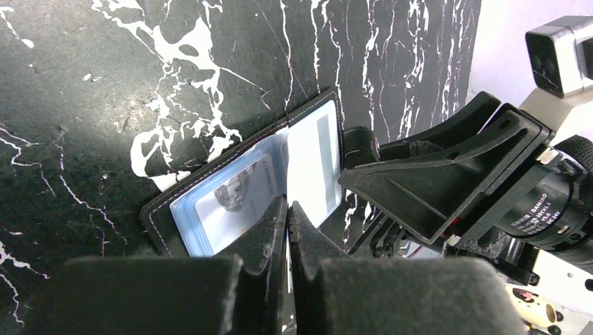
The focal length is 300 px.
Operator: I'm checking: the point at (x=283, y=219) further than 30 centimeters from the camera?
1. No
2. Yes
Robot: 1
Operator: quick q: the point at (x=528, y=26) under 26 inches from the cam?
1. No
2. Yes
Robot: 2
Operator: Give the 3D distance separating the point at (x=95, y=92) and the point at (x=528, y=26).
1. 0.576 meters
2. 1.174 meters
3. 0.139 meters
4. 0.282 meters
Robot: 1
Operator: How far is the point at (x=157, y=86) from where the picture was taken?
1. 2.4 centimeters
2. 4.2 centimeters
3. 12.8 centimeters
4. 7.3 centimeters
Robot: 3
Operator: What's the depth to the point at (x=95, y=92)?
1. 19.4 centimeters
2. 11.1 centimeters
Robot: 2
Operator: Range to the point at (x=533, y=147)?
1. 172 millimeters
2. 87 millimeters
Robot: 1
